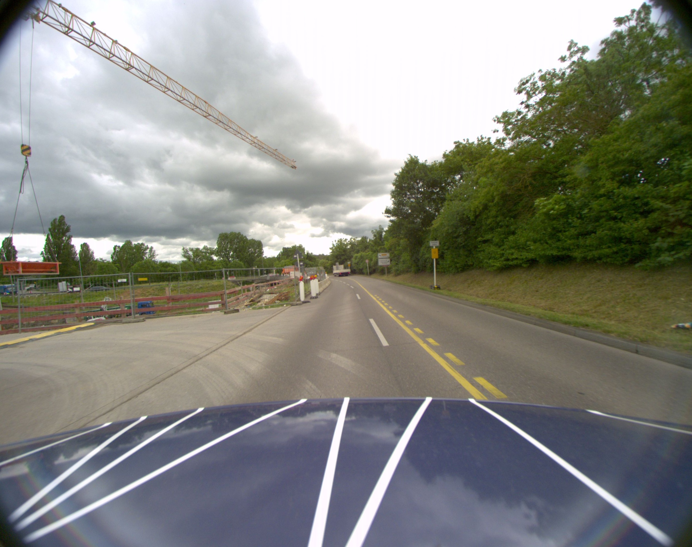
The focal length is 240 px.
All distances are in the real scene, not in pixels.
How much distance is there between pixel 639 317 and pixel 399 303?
7436 millimetres

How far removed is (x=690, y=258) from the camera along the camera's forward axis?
5032mm

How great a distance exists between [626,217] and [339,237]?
66766 millimetres

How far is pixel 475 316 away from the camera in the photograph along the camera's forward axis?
784cm

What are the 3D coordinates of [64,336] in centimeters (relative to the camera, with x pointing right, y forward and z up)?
(-979, 841, -207)

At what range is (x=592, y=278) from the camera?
7228 millimetres

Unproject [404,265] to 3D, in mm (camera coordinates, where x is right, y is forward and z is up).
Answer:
(6778, 28966, 1222)

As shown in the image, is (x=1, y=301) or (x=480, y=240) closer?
(x=480, y=240)

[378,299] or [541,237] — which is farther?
[378,299]

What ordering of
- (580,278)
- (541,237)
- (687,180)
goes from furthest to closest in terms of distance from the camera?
(541,237) > (580,278) > (687,180)

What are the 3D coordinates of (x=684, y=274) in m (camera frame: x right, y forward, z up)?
(7.45, 5.37, 0.04)

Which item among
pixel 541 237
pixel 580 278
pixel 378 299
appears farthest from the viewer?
pixel 378 299

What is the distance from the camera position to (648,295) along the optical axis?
5575mm

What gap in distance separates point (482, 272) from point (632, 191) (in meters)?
7.59

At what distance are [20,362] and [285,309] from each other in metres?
7.91

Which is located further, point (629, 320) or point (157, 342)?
point (157, 342)

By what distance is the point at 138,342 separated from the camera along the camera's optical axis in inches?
279

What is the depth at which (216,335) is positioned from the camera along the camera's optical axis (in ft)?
24.0

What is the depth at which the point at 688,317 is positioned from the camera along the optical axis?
4.63m

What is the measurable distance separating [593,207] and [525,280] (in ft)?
12.2

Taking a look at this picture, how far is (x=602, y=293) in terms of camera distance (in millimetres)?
6536

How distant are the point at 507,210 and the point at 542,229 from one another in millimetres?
3263

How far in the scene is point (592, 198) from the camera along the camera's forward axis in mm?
6985
